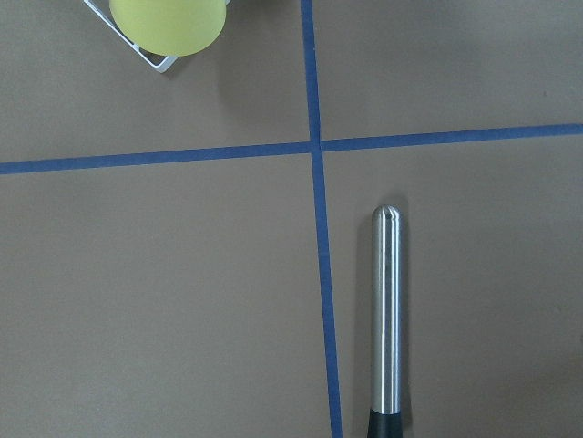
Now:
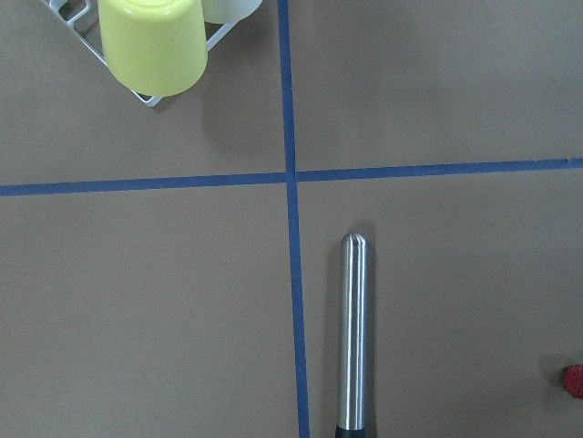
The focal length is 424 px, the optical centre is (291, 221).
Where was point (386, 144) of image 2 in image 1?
[419, 108]
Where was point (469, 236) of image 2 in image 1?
[508, 207]
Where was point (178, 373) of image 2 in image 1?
[200, 359]
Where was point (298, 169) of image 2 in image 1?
[323, 137]
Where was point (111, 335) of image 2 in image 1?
[128, 320]
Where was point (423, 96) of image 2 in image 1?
[458, 54]
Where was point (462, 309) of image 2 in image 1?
[501, 285]
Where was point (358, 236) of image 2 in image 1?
[391, 209]
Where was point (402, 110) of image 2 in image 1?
[435, 71]
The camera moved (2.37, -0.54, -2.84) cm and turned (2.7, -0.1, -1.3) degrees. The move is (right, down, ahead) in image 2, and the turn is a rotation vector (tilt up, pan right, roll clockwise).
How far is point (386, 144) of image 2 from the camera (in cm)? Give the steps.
In image 1: (419, 108)
Lens distortion: small
Without the rotation = (419, 108) rotated by (-2.7, 0.1, 1.3) degrees = (421, 132)
Disparity in x = 421 - 386 = 35 px
Pixels from centre = 421 - 291 = 130 px
Depth = (focal length * move right - pixels from centre * move ahead) / disparity = (424 * 2.37 - 130 * (-2.84)) / 35 = (1004.88 - (-369.2)) / 35 = 1374.08 / 35 = 39.3 cm
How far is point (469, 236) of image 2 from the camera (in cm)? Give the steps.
In image 1: (508, 207)
Lens distortion: small
Without the rotation = (508, 207) rotated by (-2.7, 0.1, 1.3) degrees = (509, 232)
Disparity in x = 509 - 469 = 40 px
Pixels from centre = 509 - 291 = 218 px
Depth = (focal length * move right - pixels from centre * move ahead) / disparity = (424 * 2.37 - 218 * (-2.84)) / 40 = (1004.88 - (-619.12)) / 40 = 1624 / 40 = 40.6 cm
